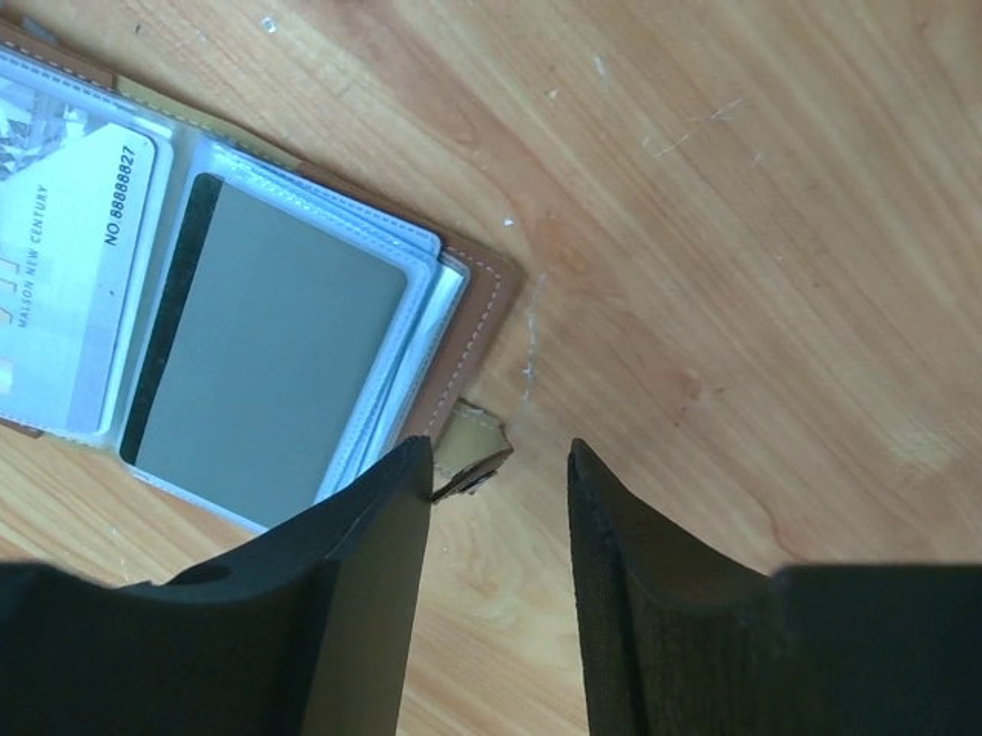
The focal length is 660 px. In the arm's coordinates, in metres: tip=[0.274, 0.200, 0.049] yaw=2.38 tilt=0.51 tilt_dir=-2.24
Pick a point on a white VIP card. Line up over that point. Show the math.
White VIP card: at (16, 261)
Spot straight below the gripper: (505, 394)
Error right in the picture ≈ -0.118 m
Error up in the picture ≈ 0.038 m
Picture right, in the arm's axes = (cos(yaw), sin(yaw)) = (cos(2.38), sin(2.38)) = (-0.724, 0.690)
Picture up, in the arm's axes = (-sin(yaw), cos(yaw)) = (-0.690, -0.724)
Move = error right × picture right + error up × picture up = -0.118 × (-0.724, 0.690) + 0.038 × (-0.690, -0.724) = (0.059, -0.109) m
Target = tip + move = (0.274, 0.200) + (0.059, -0.109) = (0.333, 0.091) m
Length of the move = √(0.059² + (-0.109)²) = 0.124 m
Lined up before moving (within 0.02 m)? 0.124 ≥ 0.02, so no
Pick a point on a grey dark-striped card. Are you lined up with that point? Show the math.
Grey dark-striped card: at (275, 353)
Spot straight below the gripper: (505, 394)
Error right in the picture ≈ -0.056 m
Error up in the picture ≈ 0.015 m
Picture right, in the arm's axes = (cos(yaw), sin(yaw)) = (cos(2.38), sin(2.38)) = (-0.724, 0.690)
Picture up, in the arm's axes = (-sin(yaw), cos(yaw)) = (-0.690, -0.724)
Move = error right × picture right + error up × picture up = -0.056 × (-0.724, 0.690) + 0.015 × (-0.690, -0.724) = (0.030, -0.050) m
Target = tip + move = (0.274, 0.200) + (0.030, -0.050) = (0.304, 0.150) m
Length of the move = √(0.030² + (-0.050)²) = 0.058 m
Lined up (within 0.02 m)? 0.058 ≥ 0.02, so no
